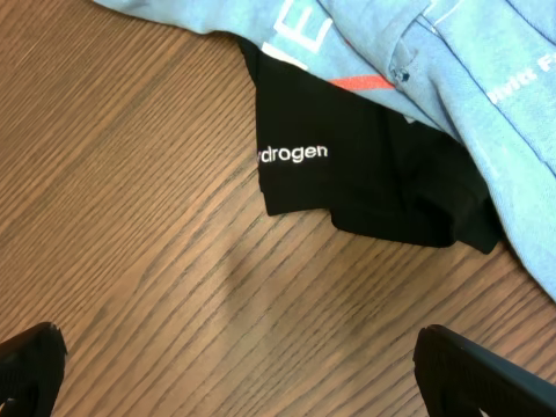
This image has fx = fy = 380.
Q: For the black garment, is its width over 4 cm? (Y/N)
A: Y
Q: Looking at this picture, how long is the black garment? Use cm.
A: approximately 14.9 cm
